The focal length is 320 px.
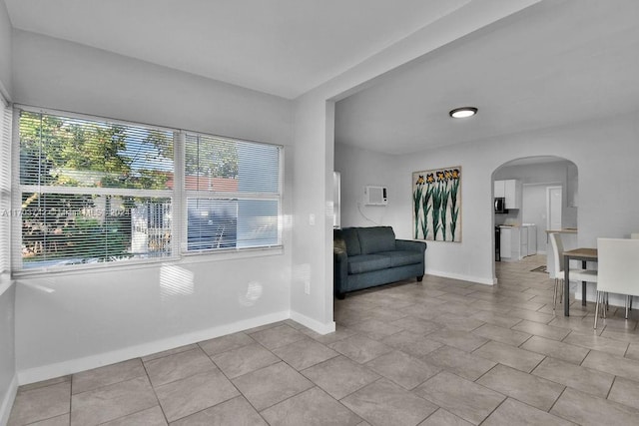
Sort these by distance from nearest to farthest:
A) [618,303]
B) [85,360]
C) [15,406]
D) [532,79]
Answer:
1. [15,406]
2. [85,360]
3. [532,79]
4. [618,303]

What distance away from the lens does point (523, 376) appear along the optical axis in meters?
2.37

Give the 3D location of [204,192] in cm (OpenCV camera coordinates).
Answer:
(-112, -20, 307)

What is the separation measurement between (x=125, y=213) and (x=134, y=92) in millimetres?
1044

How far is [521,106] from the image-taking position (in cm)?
380

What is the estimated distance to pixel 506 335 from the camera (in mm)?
3166

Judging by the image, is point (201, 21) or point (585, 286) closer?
point (201, 21)

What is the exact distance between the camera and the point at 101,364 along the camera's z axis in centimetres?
253

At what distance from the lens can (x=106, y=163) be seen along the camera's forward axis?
2.56 metres

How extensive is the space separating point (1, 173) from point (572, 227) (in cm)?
907

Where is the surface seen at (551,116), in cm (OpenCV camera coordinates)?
(306, -128, 418)

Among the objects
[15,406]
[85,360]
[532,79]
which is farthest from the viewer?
[532,79]

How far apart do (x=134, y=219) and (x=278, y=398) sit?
1.86m

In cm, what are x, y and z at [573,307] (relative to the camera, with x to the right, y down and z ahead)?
(330, 123, 411)

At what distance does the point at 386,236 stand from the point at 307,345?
334 centimetres

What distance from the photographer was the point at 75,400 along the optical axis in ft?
6.84

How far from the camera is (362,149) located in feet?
20.5

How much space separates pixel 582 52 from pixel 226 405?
377 centimetres

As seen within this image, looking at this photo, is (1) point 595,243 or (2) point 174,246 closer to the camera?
(2) point 174,246

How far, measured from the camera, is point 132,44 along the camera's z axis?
249cm

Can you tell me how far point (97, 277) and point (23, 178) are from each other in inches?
34.7

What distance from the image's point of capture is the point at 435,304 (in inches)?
167
